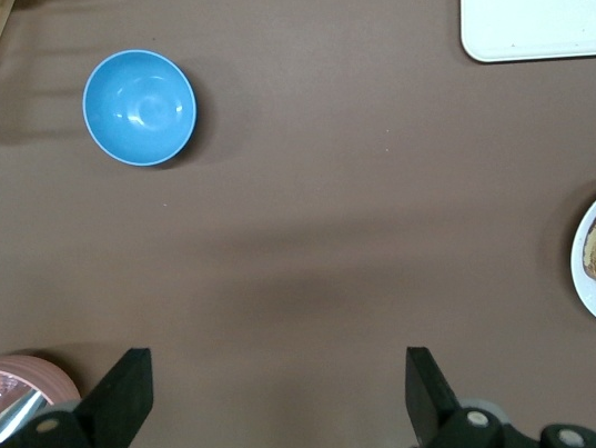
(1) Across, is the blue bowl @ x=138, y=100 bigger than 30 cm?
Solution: no
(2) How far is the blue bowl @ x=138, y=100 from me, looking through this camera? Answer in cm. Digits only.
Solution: 54
